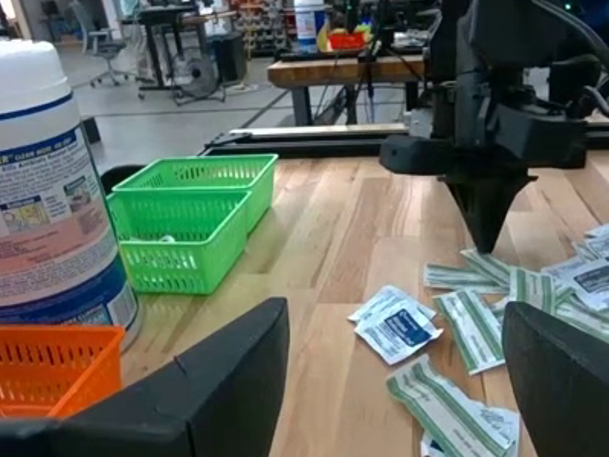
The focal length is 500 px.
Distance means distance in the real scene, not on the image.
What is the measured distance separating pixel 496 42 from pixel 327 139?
1.691 feet

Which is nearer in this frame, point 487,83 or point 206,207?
point 487,83

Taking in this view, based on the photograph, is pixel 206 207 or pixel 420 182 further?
pixel 420 182

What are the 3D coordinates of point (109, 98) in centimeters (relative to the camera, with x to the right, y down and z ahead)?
(-191.3, -128.2, 517.3)

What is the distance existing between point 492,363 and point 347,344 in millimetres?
103

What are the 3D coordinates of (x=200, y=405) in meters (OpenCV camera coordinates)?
(-0.013, 0.022, 0.062)

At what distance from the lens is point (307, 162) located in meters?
0.763

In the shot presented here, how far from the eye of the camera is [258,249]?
0.516 m

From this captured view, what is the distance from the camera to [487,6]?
32.9 cm

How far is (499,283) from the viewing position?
1.311ft

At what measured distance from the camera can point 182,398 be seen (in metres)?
0.065

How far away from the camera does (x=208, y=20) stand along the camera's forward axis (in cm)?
460.1

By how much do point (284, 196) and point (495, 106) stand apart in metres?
0.322

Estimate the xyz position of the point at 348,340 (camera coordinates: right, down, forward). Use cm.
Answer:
(3.3, 8.2, 36.2)

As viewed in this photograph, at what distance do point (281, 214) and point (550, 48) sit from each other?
1.140 feet

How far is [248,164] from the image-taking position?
63.1 cm

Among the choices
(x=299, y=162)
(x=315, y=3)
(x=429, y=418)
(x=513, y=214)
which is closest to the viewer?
(x=429, y=418)

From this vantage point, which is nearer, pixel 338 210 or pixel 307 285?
pixel 307 285

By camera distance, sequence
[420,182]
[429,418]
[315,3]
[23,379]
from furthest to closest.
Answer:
1. [315,3]
2. [420,182]
3. [23,379]
4. [429,418]

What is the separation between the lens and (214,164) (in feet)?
2.101

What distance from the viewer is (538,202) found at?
1.777 feet

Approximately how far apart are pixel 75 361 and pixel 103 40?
5.350 m

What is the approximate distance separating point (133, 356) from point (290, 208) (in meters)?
0.278
